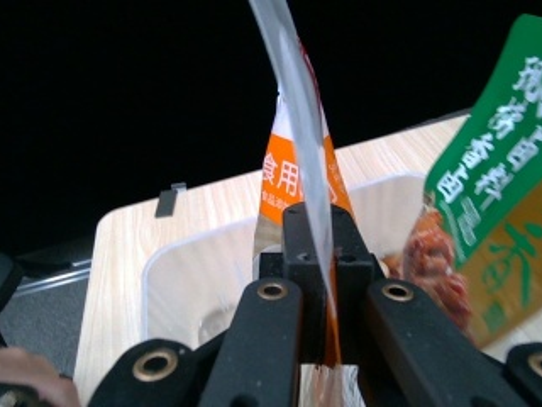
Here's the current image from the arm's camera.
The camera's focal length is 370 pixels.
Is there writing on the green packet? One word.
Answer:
Yes
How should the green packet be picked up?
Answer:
Gently, by its edge
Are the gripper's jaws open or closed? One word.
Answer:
Closed
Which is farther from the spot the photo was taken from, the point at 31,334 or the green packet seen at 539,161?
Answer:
The point at 31,334
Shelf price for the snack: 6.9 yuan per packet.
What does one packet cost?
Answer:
6.9 yuan
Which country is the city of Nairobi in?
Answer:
Kenya
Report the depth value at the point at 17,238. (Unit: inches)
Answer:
42.8 inches
